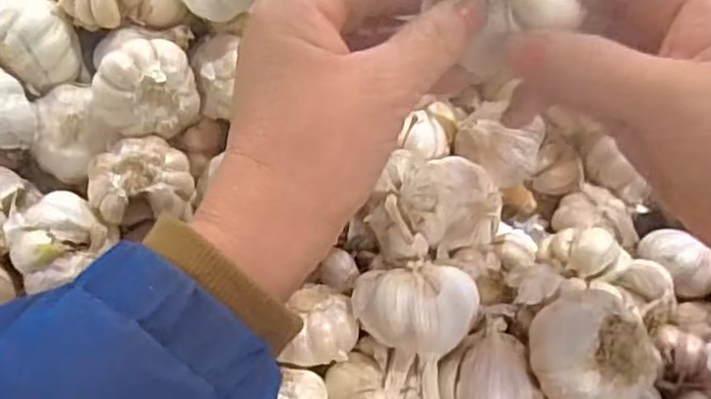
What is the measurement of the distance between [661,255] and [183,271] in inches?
10.08

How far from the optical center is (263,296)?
21.1 centimetres

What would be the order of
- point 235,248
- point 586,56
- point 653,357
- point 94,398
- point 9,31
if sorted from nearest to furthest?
point 94,398, point 235,248, point 586,56, point 9,31, point 653,357

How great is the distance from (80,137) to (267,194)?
0.138 m

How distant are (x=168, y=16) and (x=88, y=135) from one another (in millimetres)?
69

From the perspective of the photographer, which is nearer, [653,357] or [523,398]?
[523,398]

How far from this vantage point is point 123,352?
189 mm

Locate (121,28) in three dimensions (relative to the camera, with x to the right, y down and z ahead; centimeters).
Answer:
(-11.4, -8.4, 32.2)

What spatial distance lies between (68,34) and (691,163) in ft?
0.869

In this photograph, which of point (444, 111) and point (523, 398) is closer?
point (523, 398)

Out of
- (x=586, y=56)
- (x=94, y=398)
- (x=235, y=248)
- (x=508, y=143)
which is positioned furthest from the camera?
(x=508, y=143)

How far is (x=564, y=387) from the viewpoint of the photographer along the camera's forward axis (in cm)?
28.4

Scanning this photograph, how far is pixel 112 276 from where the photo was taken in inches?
8.08

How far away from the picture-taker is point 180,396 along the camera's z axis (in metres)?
0.191

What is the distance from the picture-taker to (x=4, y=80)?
0.948 ft

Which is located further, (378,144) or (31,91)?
(31,91)

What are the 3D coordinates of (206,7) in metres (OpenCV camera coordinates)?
(-0.067, -0.086, 0.299)

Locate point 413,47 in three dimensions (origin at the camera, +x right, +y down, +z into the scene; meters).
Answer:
(0.019, -0.052, 0.236)

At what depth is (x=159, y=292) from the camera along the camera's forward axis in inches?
7.86

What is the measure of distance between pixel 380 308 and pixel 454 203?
7.5 cm

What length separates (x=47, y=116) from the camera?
307mm

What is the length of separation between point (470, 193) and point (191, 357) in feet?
0.628

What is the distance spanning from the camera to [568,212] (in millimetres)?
377
